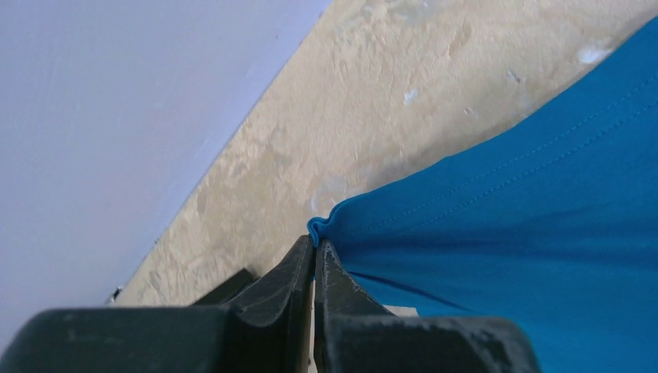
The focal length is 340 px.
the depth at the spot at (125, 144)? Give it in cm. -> From the lens, the spot at (125, 144) is about 21.1 cm away.
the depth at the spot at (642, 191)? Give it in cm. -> From the lens, the spot at (642, 191) is about 11.4 cm away.
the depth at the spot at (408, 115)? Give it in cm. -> From the lens, the spot at (408, 115) is about 16.3 cm away.
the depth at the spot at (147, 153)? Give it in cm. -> From the lens, the spot at (147, 153) is about 23.0 cm away.
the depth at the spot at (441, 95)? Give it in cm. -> From the lens, the spot at (441, 95) is about 15.3 cm away.
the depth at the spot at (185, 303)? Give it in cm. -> From the lens, the spot at (185, 303) is about 30.8 cm away.
